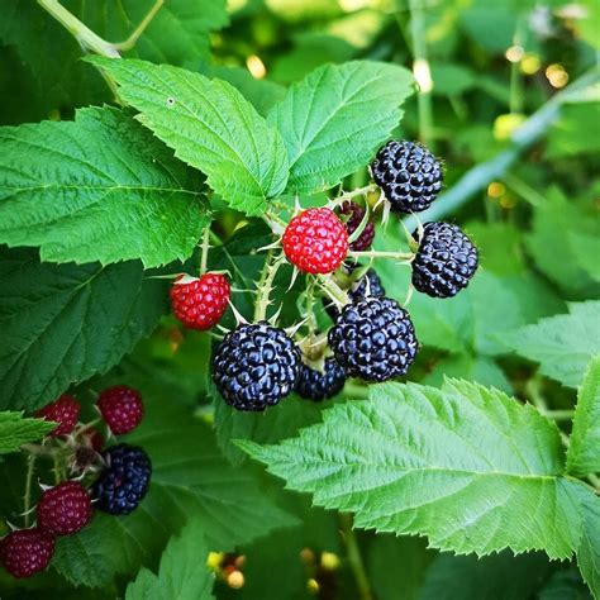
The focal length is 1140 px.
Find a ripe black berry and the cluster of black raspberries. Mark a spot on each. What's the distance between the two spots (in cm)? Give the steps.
Ripe black berry: at (256, 366), depth ≈ 17.9 cm
Cluster of black raspberries: at (366, 306), depth ≈ 18.5 cm
Offset across the image ≈ 2.0 cm
Depth offset = 18.5 - 17.9 = 0.6 cm
Total distance = √(offset across the image² + depth offset²) = √(2.0² + 0.6²) = 2.1 cm
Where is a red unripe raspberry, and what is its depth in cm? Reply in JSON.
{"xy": [315, 241], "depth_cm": 17.9}
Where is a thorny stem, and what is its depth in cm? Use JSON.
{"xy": [266, 286], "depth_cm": 18.7}
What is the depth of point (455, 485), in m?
0.20
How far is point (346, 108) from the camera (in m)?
0.21
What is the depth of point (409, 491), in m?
0.20
